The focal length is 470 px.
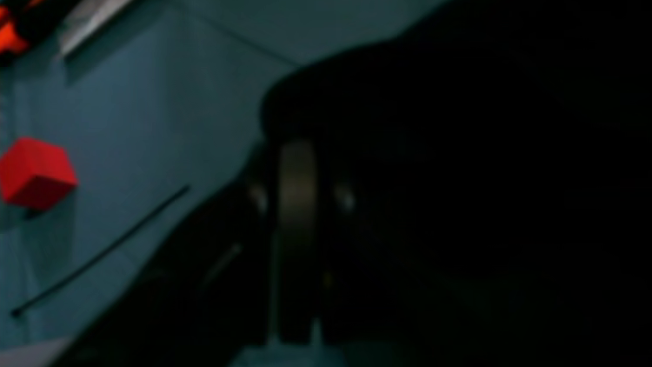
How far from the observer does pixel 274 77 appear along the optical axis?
0.805ft

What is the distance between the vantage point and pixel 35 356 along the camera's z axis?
0.572 ft

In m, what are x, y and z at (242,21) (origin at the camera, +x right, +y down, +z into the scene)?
(-0.046, -0.087, 0.260)

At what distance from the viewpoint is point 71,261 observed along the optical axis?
27.2cm

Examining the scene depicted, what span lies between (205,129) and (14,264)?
0.163 m

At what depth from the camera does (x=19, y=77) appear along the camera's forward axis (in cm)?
32.5

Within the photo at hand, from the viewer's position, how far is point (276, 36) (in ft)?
0.820

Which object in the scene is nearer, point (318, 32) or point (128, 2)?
point (318, 32)

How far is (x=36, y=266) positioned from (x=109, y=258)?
6.1cm

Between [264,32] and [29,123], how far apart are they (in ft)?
0.601

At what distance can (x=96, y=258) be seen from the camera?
0.265 metres

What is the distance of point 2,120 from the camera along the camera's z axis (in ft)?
1.060

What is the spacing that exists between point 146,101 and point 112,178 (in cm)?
5.0

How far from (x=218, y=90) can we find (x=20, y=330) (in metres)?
0.195

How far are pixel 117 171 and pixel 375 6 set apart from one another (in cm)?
17.0

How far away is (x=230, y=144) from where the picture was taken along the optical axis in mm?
247

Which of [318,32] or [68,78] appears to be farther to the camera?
[68,78]

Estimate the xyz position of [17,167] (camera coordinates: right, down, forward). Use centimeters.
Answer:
(-18.0, -0.9, 26.5)

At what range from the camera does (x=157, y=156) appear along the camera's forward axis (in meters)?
0.263

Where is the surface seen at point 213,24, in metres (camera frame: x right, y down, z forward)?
(-0.064, -0.088, 0.267)
